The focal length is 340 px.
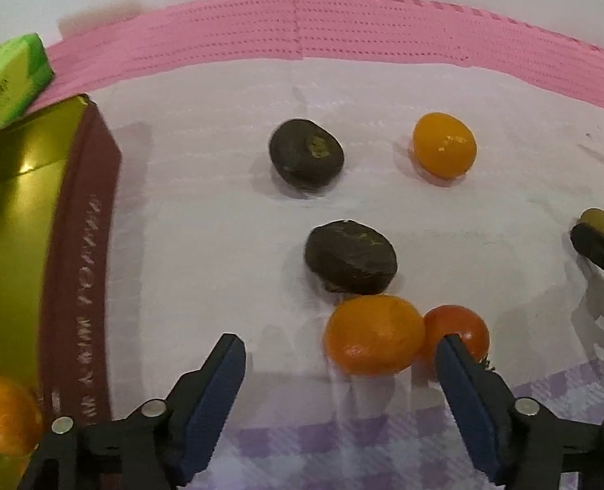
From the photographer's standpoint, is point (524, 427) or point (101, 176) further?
point (101, 176)

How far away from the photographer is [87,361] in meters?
0.123

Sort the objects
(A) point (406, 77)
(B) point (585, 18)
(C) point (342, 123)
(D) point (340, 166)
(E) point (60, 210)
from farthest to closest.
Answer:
(B) point (585, 18) → (A) point (406, 77) → (C) point (342, 123) → (D) point (340, 166) → (E) point (60, 210)

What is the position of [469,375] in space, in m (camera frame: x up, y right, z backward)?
(-0.036, 0.045, -0.080)

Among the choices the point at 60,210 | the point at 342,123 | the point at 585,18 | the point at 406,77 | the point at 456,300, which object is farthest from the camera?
the point at 585,18

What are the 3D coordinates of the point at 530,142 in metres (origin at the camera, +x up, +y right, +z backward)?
(0.078, 0.167, -0.204)

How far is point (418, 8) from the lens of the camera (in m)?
0.297

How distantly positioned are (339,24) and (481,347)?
11.47 inches

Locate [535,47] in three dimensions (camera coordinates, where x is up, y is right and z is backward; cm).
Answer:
(23.4, 26.1, -27.8)

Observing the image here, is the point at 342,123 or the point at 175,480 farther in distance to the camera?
the point at 342,123

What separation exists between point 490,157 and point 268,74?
6.61 inches

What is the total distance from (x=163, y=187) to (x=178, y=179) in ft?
0.034

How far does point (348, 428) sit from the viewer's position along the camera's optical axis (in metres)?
0.128

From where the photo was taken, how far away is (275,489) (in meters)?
0.116

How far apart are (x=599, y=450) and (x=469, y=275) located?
0.119 meters

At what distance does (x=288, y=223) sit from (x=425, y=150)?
0.279 feet

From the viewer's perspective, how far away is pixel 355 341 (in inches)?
4.48

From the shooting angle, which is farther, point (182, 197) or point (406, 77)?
point (406, 77)

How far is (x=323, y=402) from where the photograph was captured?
0.134 metres

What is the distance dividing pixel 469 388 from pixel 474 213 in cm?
12.6

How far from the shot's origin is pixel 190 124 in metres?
0.208

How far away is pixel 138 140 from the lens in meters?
0.203

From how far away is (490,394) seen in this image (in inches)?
2.82
